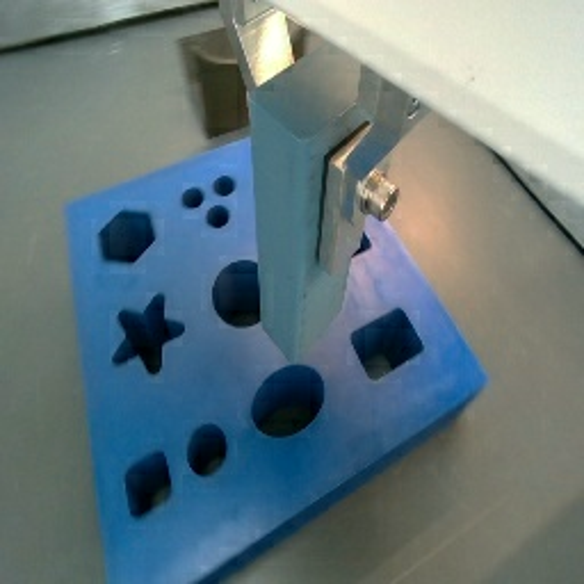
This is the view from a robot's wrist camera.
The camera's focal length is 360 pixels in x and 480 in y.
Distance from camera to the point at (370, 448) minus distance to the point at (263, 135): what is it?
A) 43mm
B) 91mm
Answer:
B
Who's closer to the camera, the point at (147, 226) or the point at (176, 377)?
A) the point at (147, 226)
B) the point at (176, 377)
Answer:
B
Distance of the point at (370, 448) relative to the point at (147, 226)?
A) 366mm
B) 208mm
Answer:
B
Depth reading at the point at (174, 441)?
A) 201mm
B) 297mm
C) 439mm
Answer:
A
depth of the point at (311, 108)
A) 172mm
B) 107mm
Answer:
B
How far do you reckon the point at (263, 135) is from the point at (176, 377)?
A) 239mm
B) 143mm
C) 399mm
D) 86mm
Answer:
B
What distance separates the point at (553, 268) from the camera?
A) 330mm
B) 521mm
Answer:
A
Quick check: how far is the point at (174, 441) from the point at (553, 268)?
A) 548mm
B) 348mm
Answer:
B
